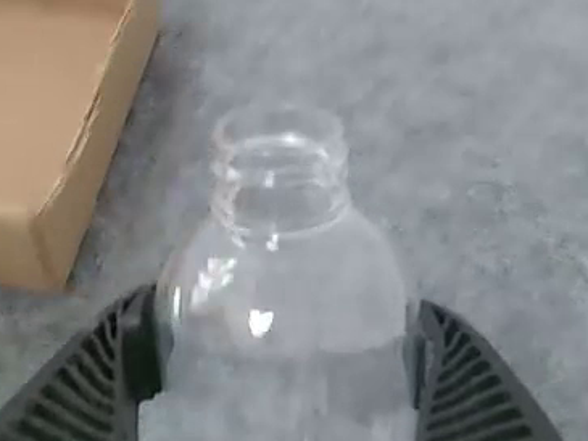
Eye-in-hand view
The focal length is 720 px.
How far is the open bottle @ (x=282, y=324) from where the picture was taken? Approximately 12.0 centimetres.
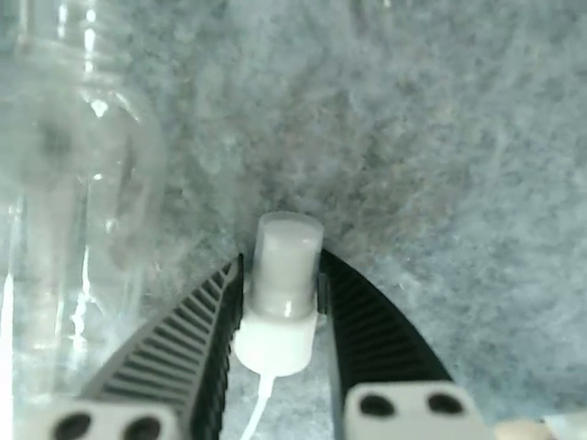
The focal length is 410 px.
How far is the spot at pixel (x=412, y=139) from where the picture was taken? Approximately 11.0 centimetres.
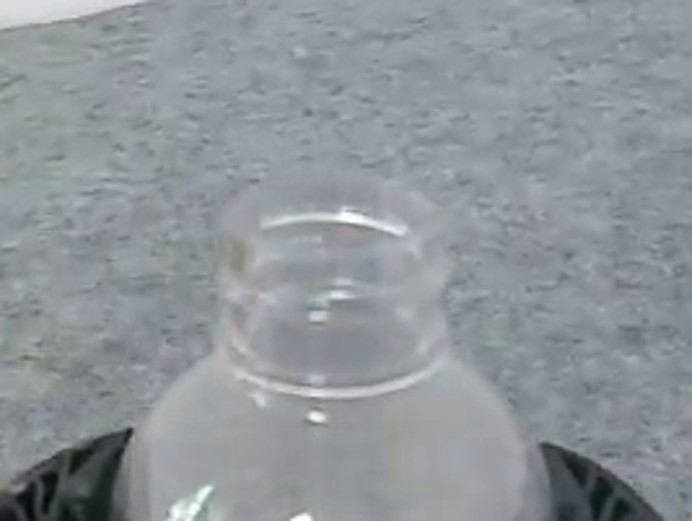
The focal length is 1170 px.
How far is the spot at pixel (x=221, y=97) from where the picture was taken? Approximately 45.0 centimetres.
